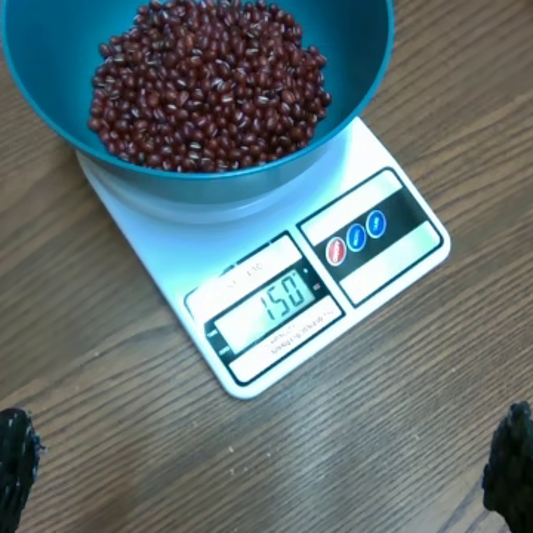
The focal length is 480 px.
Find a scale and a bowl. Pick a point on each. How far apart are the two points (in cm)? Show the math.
Scale: at (285, 296), depth: about 25.5 cm
Bowl: at (196, 59), depth: about 24.0 cm
Offset in the image plane: about 12.8 cm
Depth offset = 25.5 - 24.0 = 1.5 cm
Straight-line distance = sqrt(offset in the image plane^2 + depth offset^2) = sqrt(12.8^2 + 1.5^2) = 12.9 cm
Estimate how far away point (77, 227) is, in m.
0.279
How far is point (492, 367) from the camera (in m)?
0.268
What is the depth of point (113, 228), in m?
0.280
